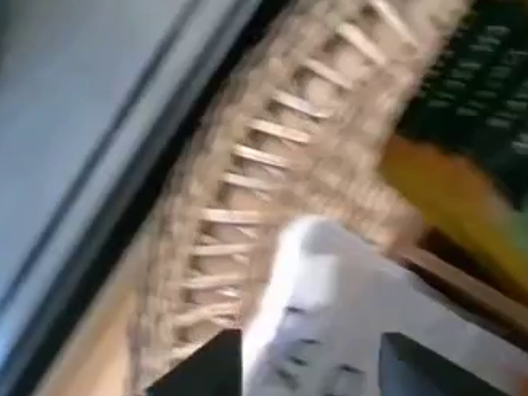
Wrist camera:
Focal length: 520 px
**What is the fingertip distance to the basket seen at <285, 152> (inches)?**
6 inches from the fingertips.

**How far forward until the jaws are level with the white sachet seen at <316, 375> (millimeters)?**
14 millimeters from the fingertips.

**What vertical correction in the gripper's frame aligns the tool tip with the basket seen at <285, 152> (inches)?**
Move the gripper 1 inch up.

